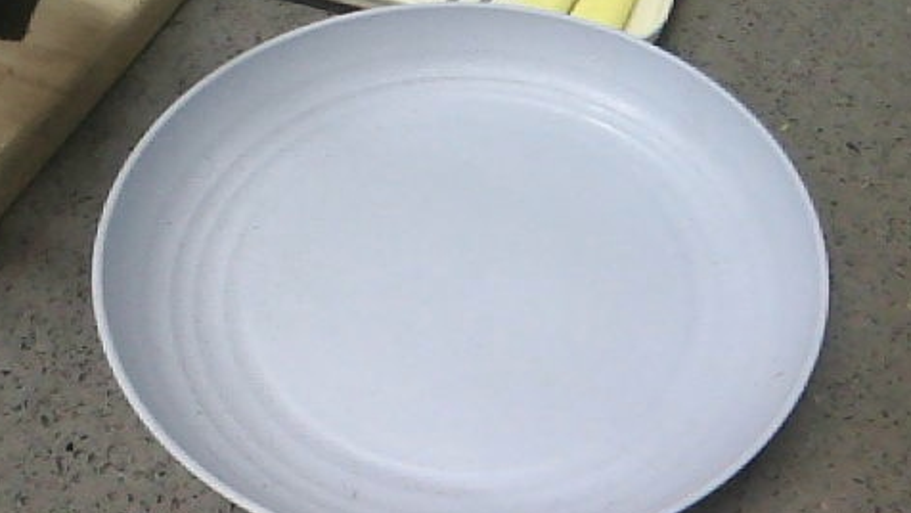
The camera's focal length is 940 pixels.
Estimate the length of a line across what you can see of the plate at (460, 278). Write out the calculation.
True span ~ 22.1 cm
Edges: (94, 285), (827, 285)
Span in the image = 827 - 94 = 733 px
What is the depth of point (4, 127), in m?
0.329
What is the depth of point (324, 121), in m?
0.349
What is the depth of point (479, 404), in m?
0.294
